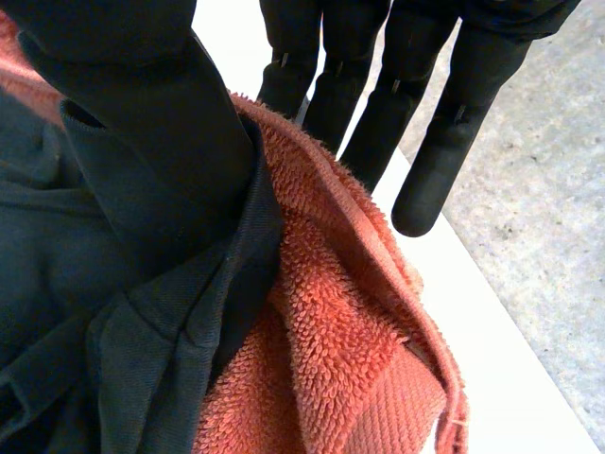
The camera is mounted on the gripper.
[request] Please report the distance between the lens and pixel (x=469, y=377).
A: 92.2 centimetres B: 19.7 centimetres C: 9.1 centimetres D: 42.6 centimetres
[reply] D
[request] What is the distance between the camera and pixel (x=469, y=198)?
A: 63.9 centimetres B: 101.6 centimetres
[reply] A
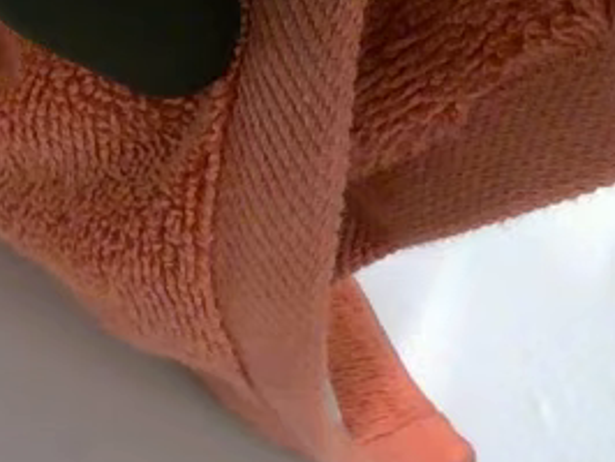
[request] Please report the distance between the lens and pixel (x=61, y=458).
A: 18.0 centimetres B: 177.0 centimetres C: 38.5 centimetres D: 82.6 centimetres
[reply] A
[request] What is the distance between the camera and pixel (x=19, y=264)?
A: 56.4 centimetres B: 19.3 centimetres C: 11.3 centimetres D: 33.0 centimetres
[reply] B
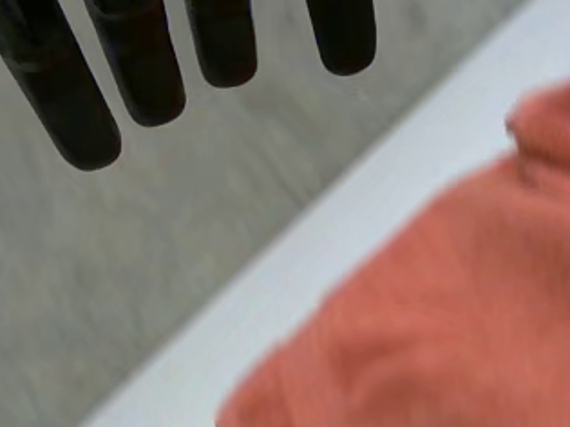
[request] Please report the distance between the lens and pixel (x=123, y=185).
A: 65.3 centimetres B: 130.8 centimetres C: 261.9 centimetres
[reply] A
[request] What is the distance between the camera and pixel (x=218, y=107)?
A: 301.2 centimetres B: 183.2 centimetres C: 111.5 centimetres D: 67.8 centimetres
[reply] D
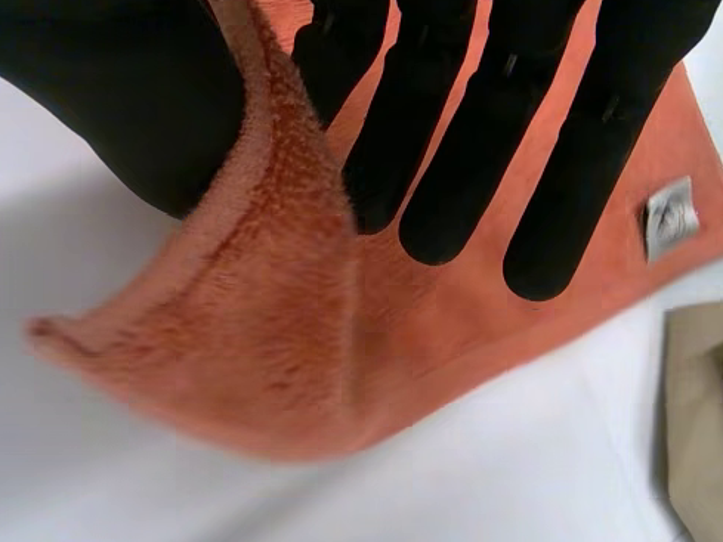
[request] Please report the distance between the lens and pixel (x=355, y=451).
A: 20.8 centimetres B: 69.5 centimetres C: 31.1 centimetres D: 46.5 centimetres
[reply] A
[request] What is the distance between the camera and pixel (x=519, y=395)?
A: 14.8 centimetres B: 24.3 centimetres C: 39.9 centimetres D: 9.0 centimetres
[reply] B
